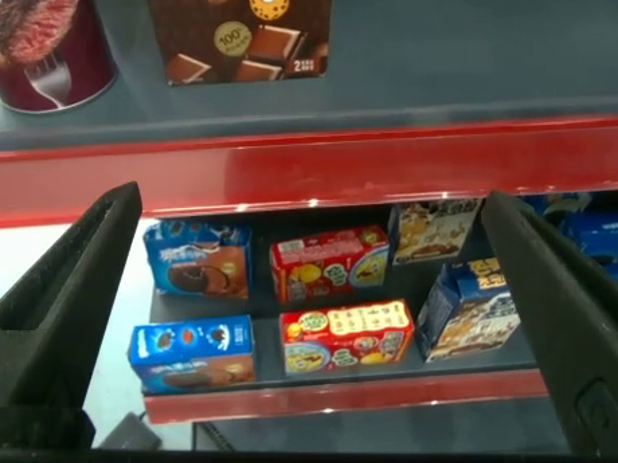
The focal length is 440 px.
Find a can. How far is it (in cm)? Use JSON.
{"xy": [27, 19], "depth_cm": 20.4}
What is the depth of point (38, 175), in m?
0.23
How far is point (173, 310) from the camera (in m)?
0.61
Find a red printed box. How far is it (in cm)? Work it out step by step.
Location: (325, 263)
Edges: (272, 274), (387, 253)
Span in pixels = √((387 − 272)² + (274 − 253)²) = 117 px
True span ≈ 15.2 cm
Depth = focal length × true span / span in pixels = 440 × 15.2 / 117 = 57.2 cm
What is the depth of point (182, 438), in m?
0.95
